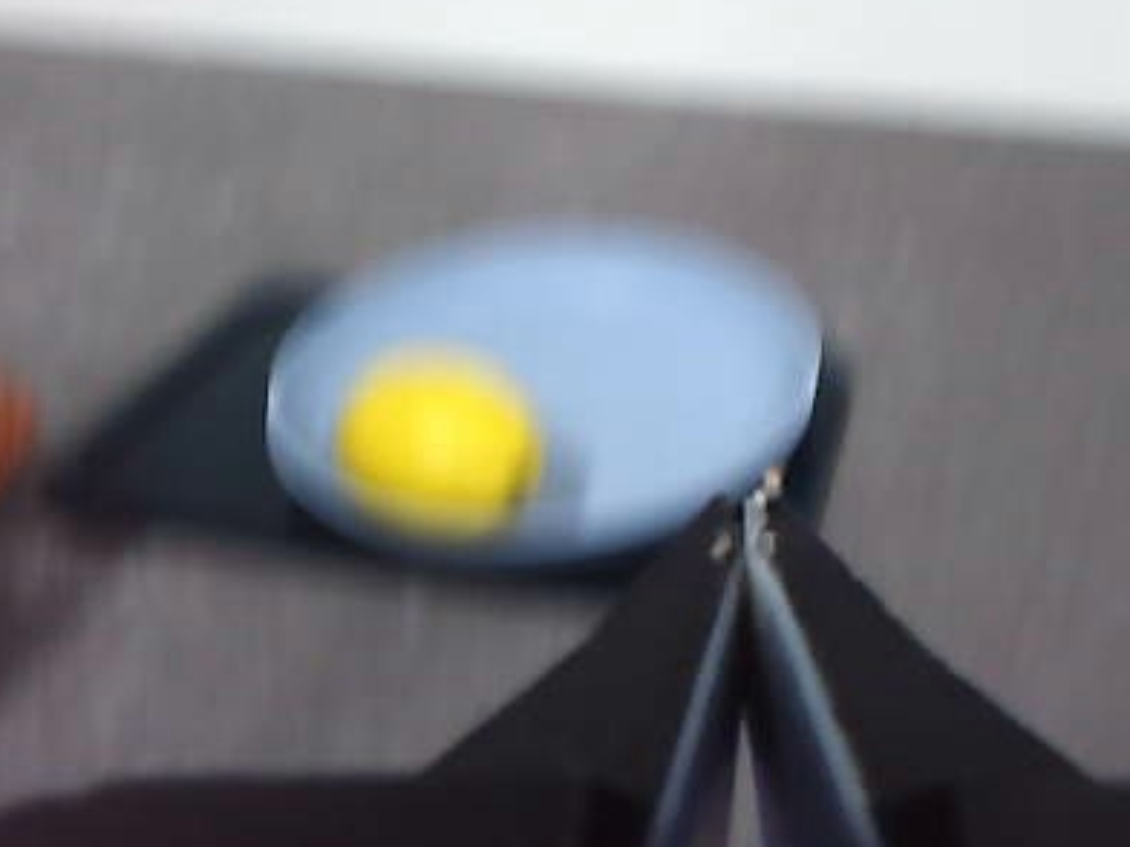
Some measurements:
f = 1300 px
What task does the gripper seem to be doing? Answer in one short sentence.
It seems to be placing things on, or taking them off, the dish resting on the dark base.
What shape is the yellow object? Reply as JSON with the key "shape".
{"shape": "round"}
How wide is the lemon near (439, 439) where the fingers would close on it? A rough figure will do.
6 centimetres.
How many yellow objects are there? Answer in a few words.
Just one.
